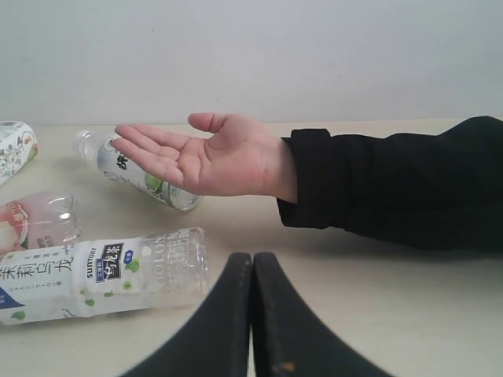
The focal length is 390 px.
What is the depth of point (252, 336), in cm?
10.7
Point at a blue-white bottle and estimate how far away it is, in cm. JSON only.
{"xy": [94, 271], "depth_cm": 31.5}
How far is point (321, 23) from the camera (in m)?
0.59
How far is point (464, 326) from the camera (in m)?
0.32
